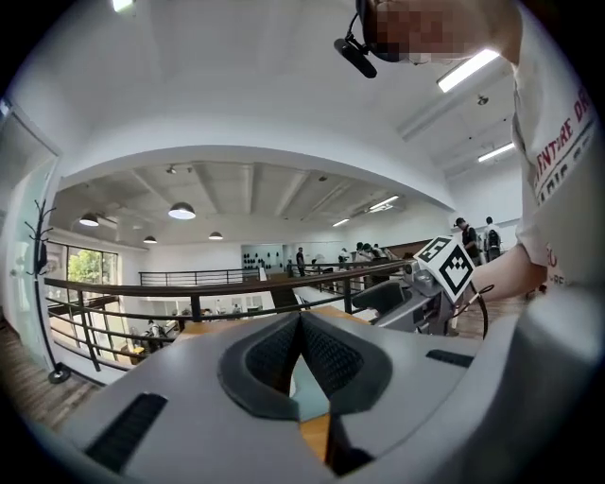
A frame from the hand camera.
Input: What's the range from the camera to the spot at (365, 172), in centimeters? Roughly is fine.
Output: 162 cm.
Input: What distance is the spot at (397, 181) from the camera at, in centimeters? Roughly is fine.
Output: 183 cm.
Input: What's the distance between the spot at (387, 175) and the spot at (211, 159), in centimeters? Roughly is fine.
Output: 220 cm.
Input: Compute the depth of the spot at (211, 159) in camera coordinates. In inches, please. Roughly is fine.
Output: 45 in.
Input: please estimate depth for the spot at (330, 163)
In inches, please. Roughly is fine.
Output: 57 in.
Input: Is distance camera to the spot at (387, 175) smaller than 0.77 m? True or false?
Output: False.
